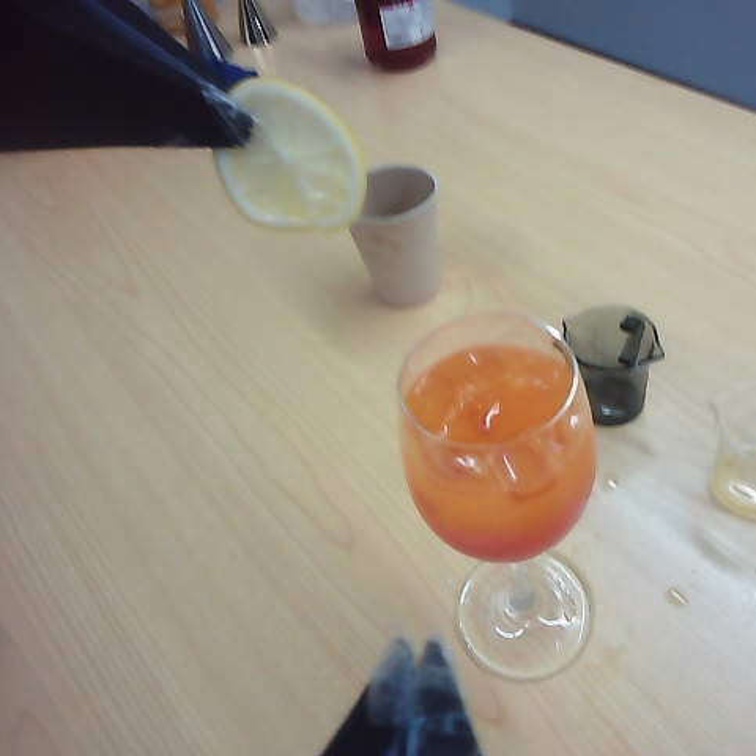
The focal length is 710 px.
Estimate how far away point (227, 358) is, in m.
0.563
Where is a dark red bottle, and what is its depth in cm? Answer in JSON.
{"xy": [399, 27], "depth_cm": 83.1}
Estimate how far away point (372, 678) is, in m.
0.383
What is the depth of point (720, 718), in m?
0.354
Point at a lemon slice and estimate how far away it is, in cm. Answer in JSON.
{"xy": [296, 177], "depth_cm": 22.9}
